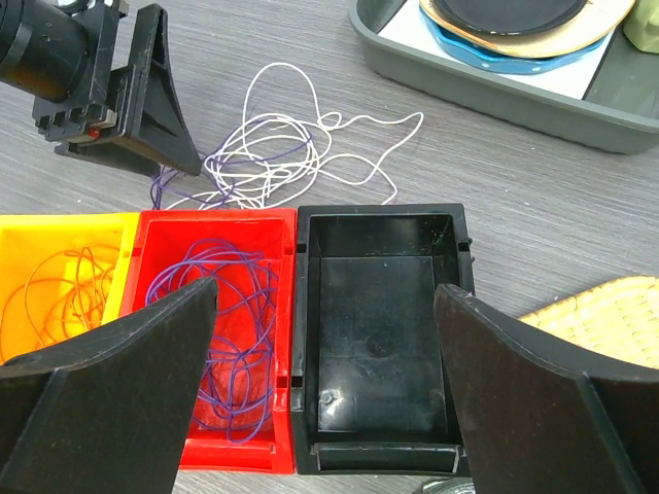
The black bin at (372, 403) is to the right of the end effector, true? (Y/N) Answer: Y
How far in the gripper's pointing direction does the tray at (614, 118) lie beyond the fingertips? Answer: About 0.211 m
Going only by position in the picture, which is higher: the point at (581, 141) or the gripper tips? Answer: The point at (581, 141)
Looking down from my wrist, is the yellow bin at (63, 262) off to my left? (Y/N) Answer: Y
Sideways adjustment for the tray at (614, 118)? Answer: 0.235 m to the right
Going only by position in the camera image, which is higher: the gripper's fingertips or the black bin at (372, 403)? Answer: The gripper's fingertips
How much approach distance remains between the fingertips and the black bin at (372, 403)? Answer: About 0.023 m
